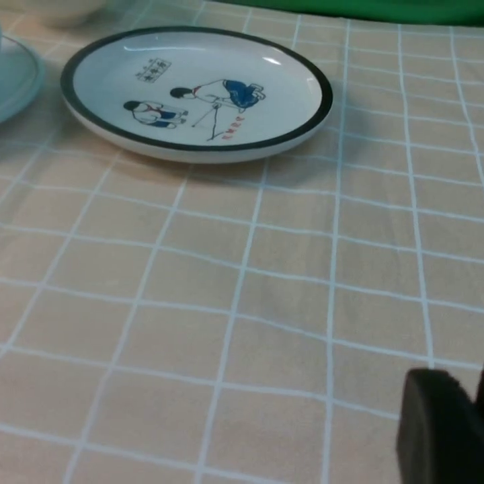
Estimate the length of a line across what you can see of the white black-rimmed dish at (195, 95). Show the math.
Actual size ~ 18.9 cm
Edges: (61, 83), (331, 107)
Size in the image = sqrt((331 - 61)**2 + (107 - 83)**2) = 271 px
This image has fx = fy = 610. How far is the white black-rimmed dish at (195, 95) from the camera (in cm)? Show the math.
Distance = focal length * actual size / size in the image = 610 * 18.9 / 271 = 42.5 cm
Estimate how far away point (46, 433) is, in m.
0.248
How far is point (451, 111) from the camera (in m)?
0.490
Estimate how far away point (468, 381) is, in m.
0.289
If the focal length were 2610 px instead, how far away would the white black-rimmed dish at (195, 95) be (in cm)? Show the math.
Distance = focal length * actual size / size in the image = 2610 * 18.9 / 271 = 182.0 cm
